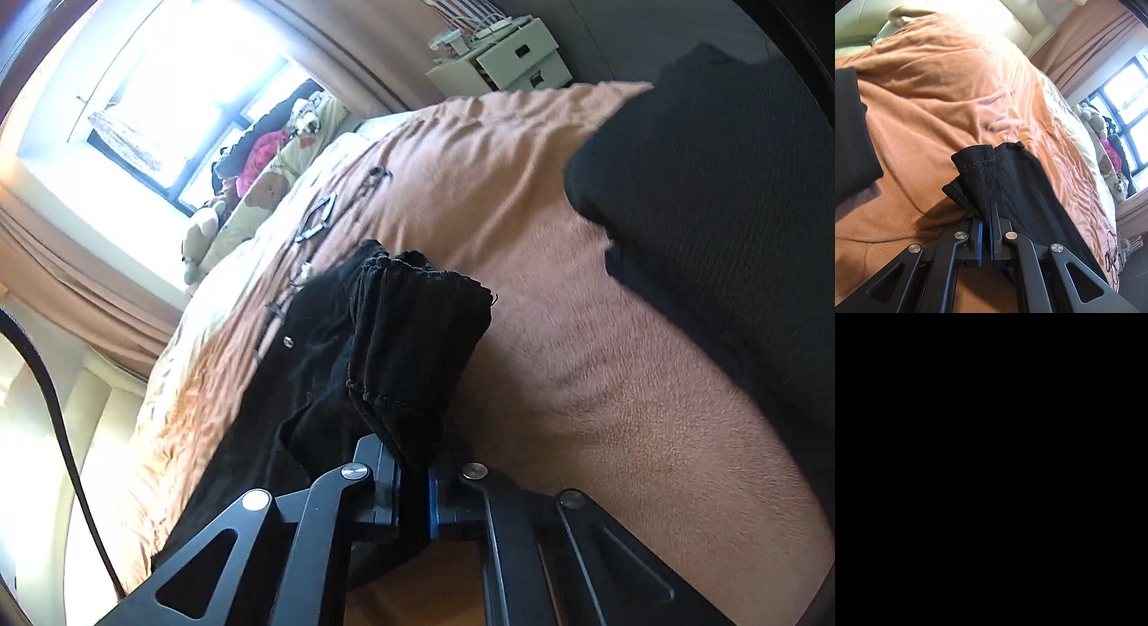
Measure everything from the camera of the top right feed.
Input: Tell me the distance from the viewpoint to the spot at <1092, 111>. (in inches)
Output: 45.1 in.
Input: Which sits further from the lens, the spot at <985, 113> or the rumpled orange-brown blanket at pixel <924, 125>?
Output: The spot at <985, 113>.
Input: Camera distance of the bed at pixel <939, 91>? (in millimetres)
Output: 248 mm.
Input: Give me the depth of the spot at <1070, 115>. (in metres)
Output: 0.967 m.
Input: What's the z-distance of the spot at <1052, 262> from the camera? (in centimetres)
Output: 5.3 cm.
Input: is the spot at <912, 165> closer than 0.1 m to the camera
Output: No.
